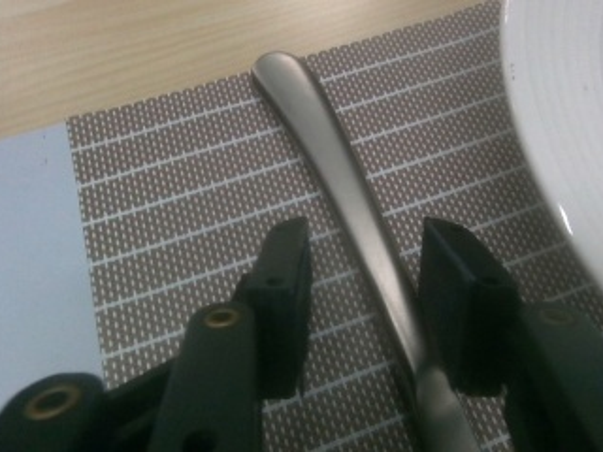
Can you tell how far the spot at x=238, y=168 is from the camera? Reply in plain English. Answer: About 12.4 centimetres from the camera.
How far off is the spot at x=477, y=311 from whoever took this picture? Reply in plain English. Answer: 6.8 centimetres from the camera.
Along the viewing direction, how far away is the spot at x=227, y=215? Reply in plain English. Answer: 11.9 centimetres or so.
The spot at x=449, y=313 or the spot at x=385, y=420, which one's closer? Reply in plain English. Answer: The spot at x=449, y=313, by the look of it.
